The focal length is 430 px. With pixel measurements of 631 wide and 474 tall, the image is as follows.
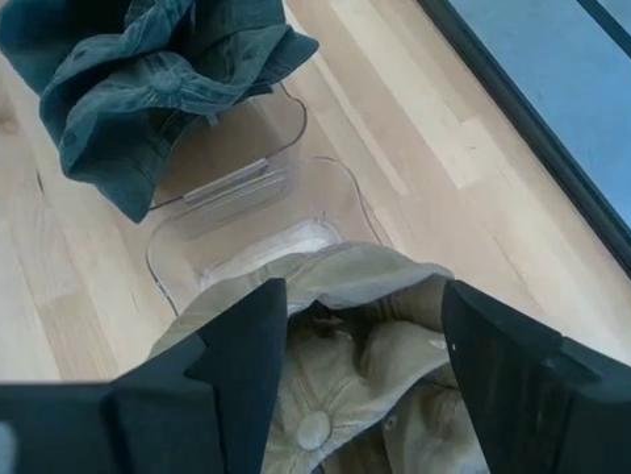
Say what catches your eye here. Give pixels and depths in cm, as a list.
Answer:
- tan crown [355,335]: 23.1 cm

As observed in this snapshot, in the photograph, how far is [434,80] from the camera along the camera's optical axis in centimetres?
48.7

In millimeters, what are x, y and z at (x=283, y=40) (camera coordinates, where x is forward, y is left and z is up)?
(316, 24, 146)

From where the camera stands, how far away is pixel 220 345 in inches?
2.78

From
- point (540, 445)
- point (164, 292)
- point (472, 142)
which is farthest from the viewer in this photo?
point (472, 142)

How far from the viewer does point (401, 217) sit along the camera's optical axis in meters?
0.438

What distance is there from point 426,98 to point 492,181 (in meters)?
0.120

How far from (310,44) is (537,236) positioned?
29.3 centimetres

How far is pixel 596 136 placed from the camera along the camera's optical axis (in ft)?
4.779

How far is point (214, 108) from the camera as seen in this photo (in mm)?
290

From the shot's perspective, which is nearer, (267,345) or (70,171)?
(267,345)

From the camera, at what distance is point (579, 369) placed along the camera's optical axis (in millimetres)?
62

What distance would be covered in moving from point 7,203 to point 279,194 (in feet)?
0.899

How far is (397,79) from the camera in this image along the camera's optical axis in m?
0.488

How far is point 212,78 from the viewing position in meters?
0.301

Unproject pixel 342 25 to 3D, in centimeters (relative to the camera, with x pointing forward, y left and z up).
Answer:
(51.1, -3.3, 25.4)

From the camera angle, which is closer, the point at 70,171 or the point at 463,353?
the point at 463,353

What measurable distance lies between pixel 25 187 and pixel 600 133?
1.681m
